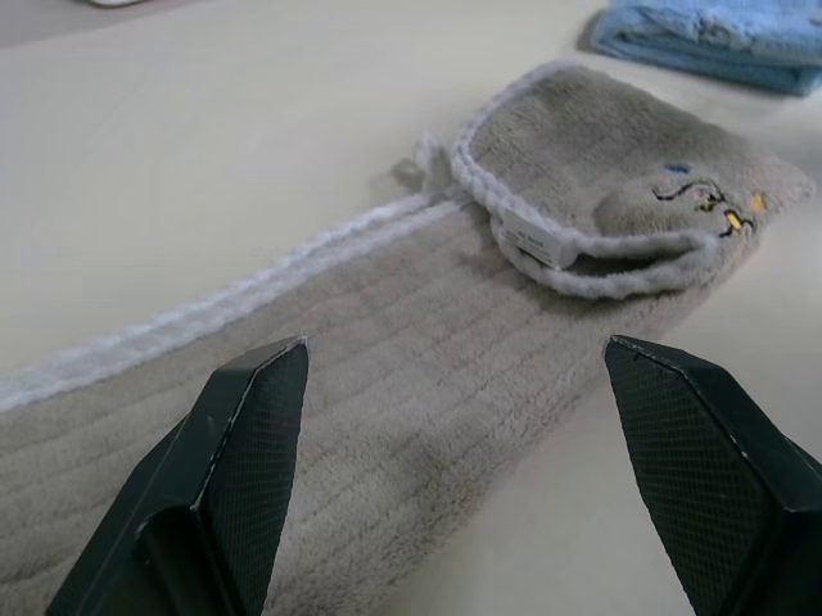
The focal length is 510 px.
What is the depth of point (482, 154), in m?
0.23
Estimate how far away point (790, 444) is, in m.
0.06
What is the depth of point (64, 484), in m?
0.13
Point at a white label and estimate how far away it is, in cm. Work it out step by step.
Position in the image: (520, 231)
Edges: (503, 220), (572, 263)
Apparent span = √((572 − 503)² + (263 − 220)²) = 81 px
Actual span ≈ 3.2 cm
Depth = focal length × actual span ÷ apparent span = 510 × 3.2 ÷ 81 = 20.1 cm
